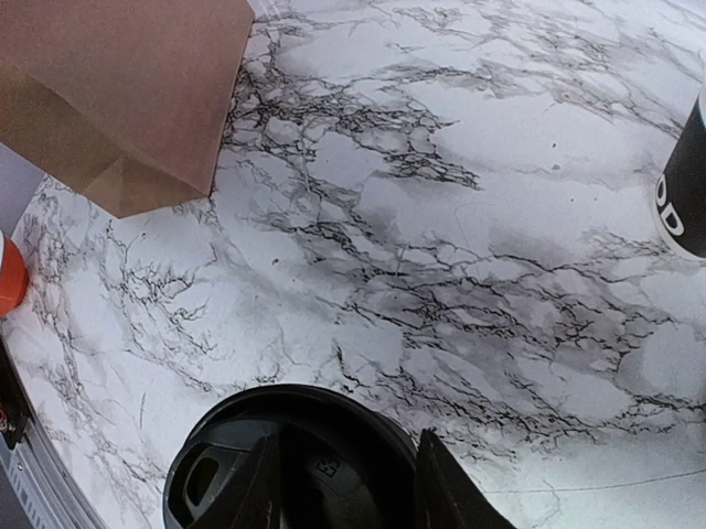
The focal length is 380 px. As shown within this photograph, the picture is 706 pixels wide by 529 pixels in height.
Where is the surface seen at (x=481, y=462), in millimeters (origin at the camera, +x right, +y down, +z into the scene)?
(75, 109, 178)

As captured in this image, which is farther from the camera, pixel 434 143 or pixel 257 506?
pixel 434 143

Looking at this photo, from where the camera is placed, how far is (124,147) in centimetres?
22.3

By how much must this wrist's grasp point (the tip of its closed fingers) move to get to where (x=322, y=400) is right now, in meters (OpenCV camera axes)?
(-0.007, -0.012, 0.011)

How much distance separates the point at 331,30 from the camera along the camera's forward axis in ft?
1.08

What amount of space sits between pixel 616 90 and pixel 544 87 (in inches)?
2.42

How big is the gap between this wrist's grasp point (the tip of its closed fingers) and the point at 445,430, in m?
0.12

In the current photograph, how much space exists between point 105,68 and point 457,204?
0.25 m

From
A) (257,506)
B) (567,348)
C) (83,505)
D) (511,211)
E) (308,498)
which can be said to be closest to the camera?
(257,506)

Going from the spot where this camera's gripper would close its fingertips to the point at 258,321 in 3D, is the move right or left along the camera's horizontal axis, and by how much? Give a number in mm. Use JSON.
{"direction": "left", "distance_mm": 58}

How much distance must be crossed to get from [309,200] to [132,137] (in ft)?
0.44

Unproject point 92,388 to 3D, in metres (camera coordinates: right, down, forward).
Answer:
(-0.224, 0.113, 0.275)

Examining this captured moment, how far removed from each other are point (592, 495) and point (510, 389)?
0.273ft

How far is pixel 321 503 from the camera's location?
0.287 feet

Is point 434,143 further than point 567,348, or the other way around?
point 434,143

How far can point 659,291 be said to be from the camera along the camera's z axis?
17.4cm

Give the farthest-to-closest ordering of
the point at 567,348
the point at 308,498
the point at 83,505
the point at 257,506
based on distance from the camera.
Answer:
the point at 83,505, the point at 567,348, the point at 308,498, the point at 257,506

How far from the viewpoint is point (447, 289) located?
0.22 m

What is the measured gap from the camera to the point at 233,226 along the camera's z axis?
28.0cm

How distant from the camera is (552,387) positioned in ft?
0.59

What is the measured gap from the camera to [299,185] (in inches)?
10.75

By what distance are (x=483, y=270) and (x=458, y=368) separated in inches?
2.32

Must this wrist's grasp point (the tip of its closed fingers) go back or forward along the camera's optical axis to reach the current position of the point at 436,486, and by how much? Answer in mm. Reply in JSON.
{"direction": "back", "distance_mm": 23}

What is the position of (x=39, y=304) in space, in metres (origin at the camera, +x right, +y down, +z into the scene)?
(-0.353, 0.050, 0.341)

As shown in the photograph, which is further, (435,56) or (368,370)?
(435,56)

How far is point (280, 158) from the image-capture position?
0.29m

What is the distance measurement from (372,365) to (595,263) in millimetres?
147
